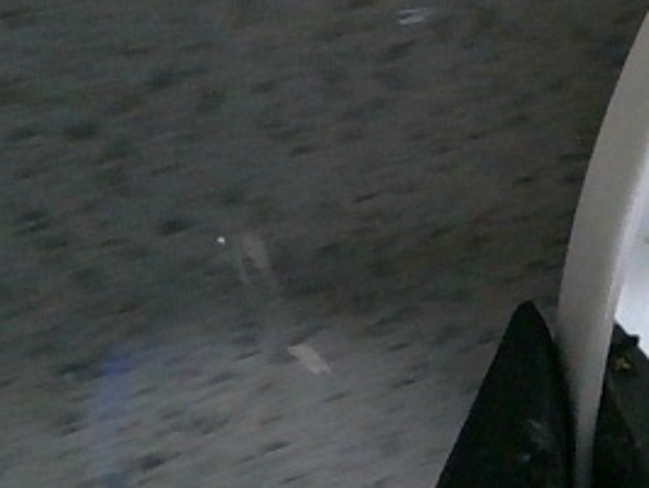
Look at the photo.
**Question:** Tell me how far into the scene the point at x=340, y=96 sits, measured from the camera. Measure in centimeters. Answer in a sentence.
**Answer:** The distance between the lens and the point at x=340, y=96 is 12.9cm.

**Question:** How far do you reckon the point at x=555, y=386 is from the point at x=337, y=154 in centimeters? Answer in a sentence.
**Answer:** From the point at x=555, y=386 to the point at x=337, y=154 it is 5.6cm.

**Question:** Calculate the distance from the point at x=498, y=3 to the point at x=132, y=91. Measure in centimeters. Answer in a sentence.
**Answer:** The estimated distance from the point at x=132, y=91 to the point at x=498, y=3 is 5.1cm.

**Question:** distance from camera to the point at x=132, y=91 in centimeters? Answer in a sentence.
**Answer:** From where the picture was taken, the point at x=132, y=91 is about 12.0cm away.

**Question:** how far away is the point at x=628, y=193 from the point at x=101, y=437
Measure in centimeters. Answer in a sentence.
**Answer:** The actual distance between the point at x=101, y=437 and the point at x=628, y=193 is close to 7.9cm.

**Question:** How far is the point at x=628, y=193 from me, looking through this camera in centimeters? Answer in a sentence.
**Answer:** The distance between the lens and the point at x=628, y=193 is 7.9cm.

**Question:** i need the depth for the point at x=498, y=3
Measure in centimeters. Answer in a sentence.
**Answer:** The point at x=498, y=3 is at a depth of 13.3cm.

